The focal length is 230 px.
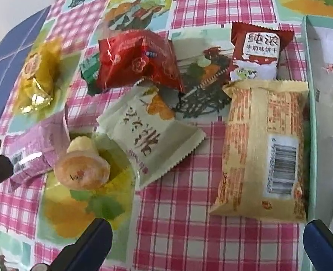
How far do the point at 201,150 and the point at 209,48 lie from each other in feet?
0.372

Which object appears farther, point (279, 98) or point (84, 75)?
point (84, 75)

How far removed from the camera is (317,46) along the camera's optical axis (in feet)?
0.600

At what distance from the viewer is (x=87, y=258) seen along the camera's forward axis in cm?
8.1

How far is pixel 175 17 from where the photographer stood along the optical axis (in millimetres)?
261

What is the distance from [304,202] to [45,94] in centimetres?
28.7

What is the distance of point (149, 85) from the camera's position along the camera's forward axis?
0.698 feet

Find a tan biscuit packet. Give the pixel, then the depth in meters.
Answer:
[263,150], 0.133 meters

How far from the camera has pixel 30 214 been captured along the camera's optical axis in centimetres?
21.4

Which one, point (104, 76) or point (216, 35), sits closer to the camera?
point (104, 76)

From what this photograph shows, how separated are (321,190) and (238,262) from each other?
0.258ft

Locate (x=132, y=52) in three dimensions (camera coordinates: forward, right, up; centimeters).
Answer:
(18.5, -3.0, 7.0)

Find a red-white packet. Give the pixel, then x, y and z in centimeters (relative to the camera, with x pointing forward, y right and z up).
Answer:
(256, 49), at (17.8, 7.5, 7.6)

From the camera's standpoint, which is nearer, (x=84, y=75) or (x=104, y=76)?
(x=104, y=76)

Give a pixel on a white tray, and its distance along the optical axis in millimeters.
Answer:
(310, 113), 141 millimeters

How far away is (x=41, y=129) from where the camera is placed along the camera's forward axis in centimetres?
20.4

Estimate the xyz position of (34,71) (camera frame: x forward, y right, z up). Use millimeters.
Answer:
(255, -172, 83)

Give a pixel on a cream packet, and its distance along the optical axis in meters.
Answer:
(150, 132), 0.179 meters

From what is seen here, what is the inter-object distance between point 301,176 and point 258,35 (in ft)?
0.430

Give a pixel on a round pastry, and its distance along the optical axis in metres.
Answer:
(81, 166), 0.178 metres

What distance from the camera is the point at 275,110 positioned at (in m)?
0.137

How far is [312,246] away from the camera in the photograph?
0.077 metres
